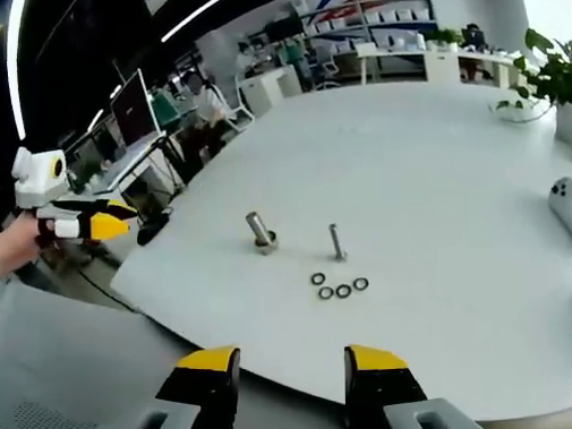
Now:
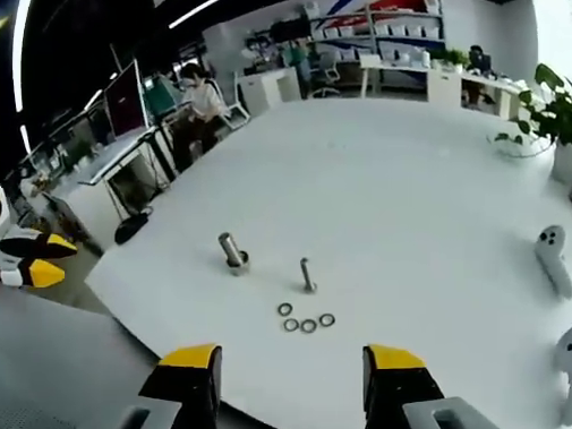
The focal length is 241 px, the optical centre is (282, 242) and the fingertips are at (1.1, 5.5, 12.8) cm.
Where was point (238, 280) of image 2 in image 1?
[267, 258]
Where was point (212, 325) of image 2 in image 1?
[245, 305]
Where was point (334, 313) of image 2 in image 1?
[367, 276]
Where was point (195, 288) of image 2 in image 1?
[225, 272]
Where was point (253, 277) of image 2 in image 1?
[282, 254]
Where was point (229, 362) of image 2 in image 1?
[265, 339]
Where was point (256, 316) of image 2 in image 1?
[289, 290]
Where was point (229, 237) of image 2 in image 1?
[256, 215]
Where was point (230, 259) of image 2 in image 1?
[258, 239]
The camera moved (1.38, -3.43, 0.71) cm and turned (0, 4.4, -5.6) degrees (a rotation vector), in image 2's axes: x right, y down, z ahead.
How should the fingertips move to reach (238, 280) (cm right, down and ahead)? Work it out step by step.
Same point in image 1: (267, 258)
Lens distortion: small
With the camera's turn undone = (267, 258) rotated by (0, -4.4, 5.6) degrees = (247, 256)
Shift in y = 256 - 280 = -24 px
Pixels from centre = 256 - 242 = 14 px
Depth = (focal length · move down - pixels from centre · move ahead) / shift = (241 · (-3.43) - 14 · 0.71) / (-24) = (-826.63 - 9.94) / (-24) = -836.57 / (-24) = 34.9 cm
Right of the camera ≈ -6.6 cm
Down from the camera ≈ 5.6 cm
Offset = (right, down, depth) - fingertips = (-6.6, 5.6, 34.9) - (1.1, 5.5, 12.8) = (-7.7, 0.1, 22.1) cm
Would the fingertips close on that exact spot? no
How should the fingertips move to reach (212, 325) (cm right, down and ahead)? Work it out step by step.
Same point in image 1: (245, 305)
Lens distortion: too large to triangulate
Depth by eye ≈ 29.8 cm
Right of the camera ≈ -9.4 cm
Down from the camera ≈ 11.1 cm
Offset = (right, down, depth) - fingertips = (-9.4, 11.1, 29.8) - (1.1, 5.5, 12.8) = (-10.5, 5.6, 17.0) cm
Would the fingertips close on that exact spot? no
